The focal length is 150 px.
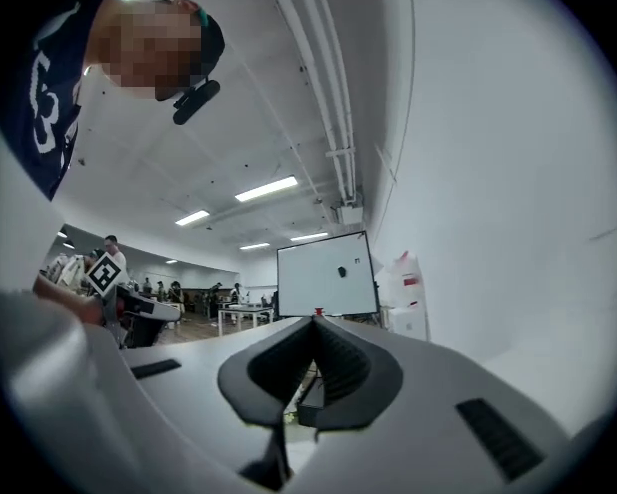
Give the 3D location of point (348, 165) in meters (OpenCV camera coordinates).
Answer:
(0.561, -1.154, 1.946)

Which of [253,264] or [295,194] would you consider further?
[253,264]

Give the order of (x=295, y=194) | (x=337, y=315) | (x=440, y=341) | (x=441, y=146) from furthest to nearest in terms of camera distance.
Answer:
(x=295, y=194) > (x=337, y=315) > (x=440, y=341) > (x=441, y=146)

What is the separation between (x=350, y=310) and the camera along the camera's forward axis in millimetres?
1485

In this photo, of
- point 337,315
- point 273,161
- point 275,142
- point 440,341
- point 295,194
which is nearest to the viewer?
point 440,341

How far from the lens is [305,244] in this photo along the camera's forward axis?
6.204 feet

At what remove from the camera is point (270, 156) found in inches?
106.01

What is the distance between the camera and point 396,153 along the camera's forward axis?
3.844 ft

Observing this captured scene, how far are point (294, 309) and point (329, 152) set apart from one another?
198.0 centimetres

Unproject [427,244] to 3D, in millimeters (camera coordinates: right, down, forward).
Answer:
(895, -14, 965)

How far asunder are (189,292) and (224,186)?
441.6 centimetres

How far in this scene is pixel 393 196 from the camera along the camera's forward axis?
62.07 inches

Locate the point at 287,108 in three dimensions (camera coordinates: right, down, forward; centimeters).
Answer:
(-34.4, -214.6, 184.9)

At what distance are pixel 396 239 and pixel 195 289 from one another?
660.3cm

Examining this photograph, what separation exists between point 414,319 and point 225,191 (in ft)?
14.48

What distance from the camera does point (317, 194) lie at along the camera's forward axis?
2948 millimetres

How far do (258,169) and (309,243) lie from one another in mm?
2258

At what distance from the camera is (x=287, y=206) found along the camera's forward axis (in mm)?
4204

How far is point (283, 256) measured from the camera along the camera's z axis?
1.99 meters

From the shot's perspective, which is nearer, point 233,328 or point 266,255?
point 233,328

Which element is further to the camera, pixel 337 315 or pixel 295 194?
pixel 295 194

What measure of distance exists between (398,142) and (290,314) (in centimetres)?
212.7

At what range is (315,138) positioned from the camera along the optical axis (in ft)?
7.76
